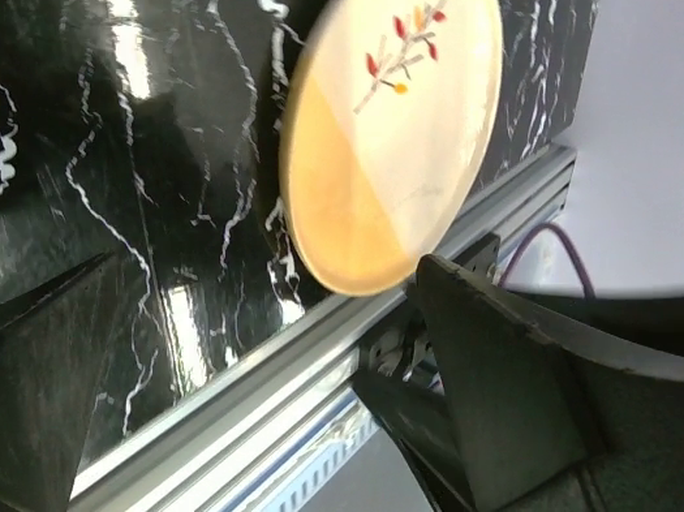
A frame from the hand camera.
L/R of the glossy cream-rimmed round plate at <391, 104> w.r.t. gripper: right
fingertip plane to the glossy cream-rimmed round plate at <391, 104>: 143 mm
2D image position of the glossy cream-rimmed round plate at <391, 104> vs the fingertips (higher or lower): higher
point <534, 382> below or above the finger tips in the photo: below
